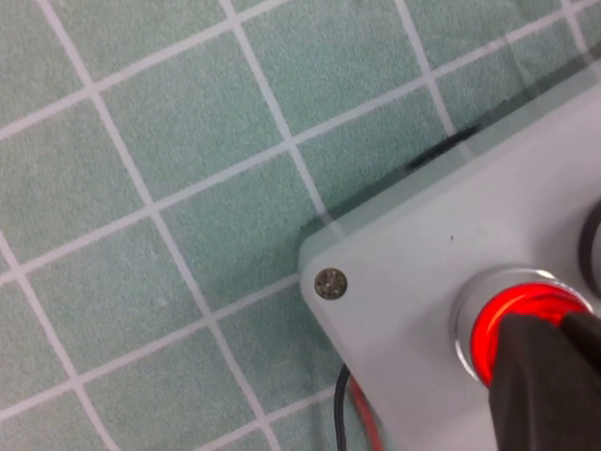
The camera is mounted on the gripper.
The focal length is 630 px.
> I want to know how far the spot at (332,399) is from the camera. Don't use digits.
Two hundred seven millimetres.
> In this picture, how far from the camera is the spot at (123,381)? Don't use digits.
Two hundred five millimetres.
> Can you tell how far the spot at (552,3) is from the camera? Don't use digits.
One hundred ninety-two millimetres.
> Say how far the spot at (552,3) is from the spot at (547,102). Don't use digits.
Seventy millimetres.
